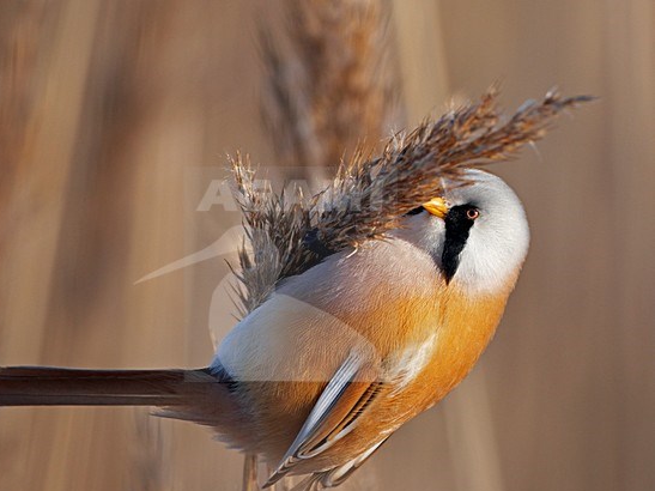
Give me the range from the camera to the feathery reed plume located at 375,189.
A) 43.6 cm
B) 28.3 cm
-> B
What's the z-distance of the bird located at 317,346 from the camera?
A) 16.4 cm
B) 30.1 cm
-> B
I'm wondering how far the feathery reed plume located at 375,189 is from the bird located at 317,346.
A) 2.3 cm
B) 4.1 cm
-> B
